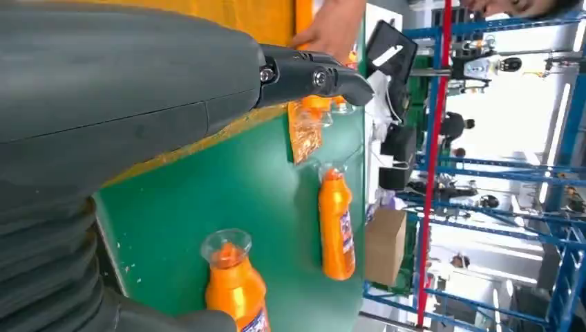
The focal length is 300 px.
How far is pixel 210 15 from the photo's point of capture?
359 mm

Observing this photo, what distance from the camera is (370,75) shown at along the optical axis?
91.6 centimetres

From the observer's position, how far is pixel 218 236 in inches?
15.33

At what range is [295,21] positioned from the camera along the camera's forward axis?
0.546m

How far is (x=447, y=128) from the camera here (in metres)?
4.283

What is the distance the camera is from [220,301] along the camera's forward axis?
37.6 centimetres

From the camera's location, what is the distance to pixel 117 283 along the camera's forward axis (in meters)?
0.290

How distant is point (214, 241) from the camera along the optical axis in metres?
0.382

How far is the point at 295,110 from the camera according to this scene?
0.556 meters

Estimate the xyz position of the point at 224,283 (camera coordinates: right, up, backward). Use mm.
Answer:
(-92, -146, -372)
